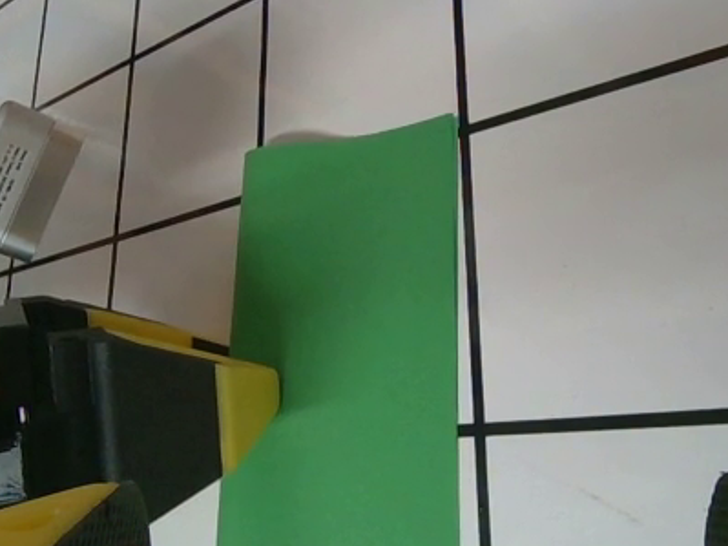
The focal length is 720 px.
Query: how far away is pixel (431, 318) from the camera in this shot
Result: 0.239 meters
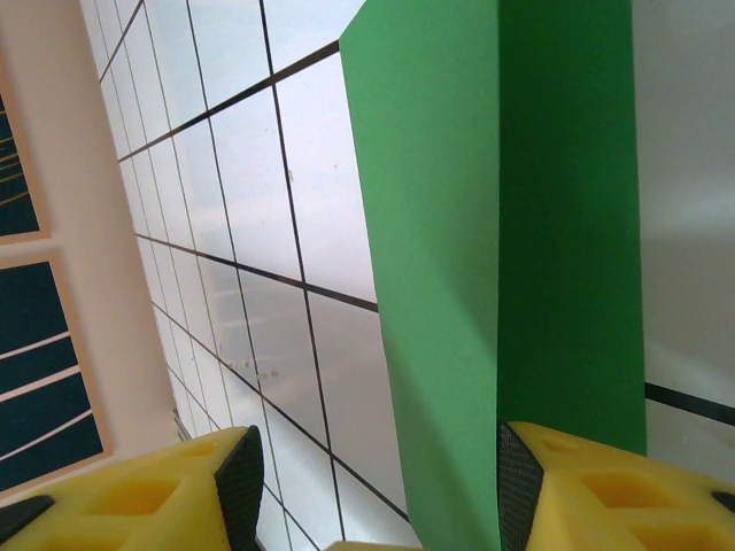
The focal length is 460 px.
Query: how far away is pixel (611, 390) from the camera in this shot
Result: 0.103 meters
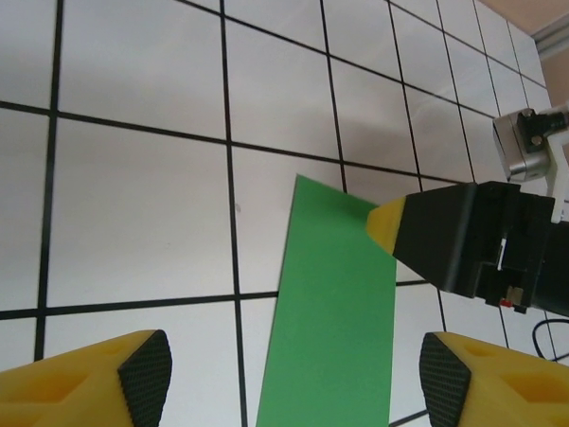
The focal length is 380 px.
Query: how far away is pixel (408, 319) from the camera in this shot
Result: 0.304 meters
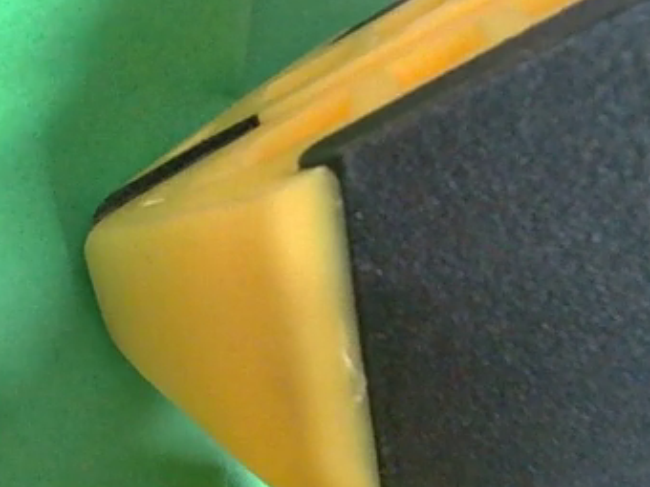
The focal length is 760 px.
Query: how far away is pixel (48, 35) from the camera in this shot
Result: 0.084 meters
